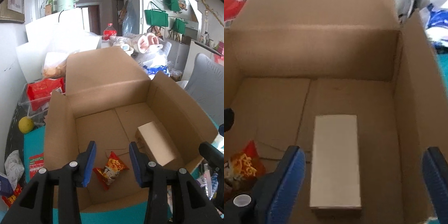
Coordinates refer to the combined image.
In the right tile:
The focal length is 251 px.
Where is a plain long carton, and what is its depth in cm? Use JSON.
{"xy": [336, 161], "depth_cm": 22.2}
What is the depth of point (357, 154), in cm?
22.8
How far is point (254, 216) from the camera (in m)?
0.070
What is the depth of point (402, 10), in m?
0.446
